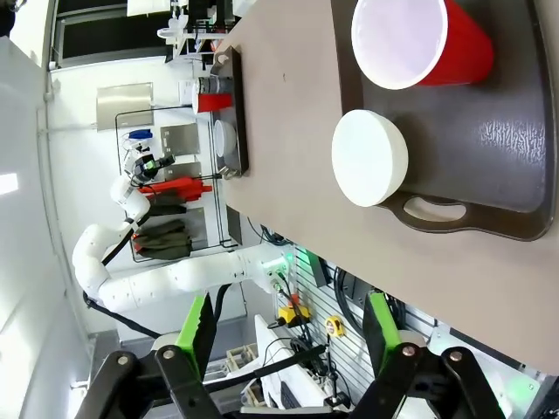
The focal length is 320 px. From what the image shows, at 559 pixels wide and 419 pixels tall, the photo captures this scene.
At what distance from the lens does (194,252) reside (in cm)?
411.8

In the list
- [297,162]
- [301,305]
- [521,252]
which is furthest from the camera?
[301,305]

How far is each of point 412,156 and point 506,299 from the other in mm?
193

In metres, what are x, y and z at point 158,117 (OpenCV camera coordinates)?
(-1.598, -1.296, 3.816)

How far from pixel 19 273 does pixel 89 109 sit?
2.224 metres

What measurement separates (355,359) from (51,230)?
154.23 inches

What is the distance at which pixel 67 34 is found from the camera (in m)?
3.076

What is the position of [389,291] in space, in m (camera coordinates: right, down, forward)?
(0.156, 0.107, 0.426)

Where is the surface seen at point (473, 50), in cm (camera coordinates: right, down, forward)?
(14.8, -12.7, 18.7)

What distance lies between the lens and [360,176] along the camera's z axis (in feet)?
1.193

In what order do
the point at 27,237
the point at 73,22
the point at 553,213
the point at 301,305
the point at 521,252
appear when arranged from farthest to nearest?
1. the point at 73,22
2. the point at 27,237
3. the point at 301,305
4. the point at 521,252
5. the point at 553,213

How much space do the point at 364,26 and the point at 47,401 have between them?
377.4 cm

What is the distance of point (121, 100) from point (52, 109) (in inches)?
38.91

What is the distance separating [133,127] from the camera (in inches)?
146.21

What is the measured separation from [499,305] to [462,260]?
6.6 cm

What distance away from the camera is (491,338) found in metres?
0.271

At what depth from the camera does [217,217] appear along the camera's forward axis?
415.9 cm

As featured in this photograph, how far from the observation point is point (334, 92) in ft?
1.540

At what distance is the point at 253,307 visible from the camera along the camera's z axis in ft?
12.964

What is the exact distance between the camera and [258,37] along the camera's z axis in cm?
68.8

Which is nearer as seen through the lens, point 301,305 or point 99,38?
point 301,305

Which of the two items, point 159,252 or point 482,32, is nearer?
point 482,32

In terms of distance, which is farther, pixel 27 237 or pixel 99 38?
pixel 99 38
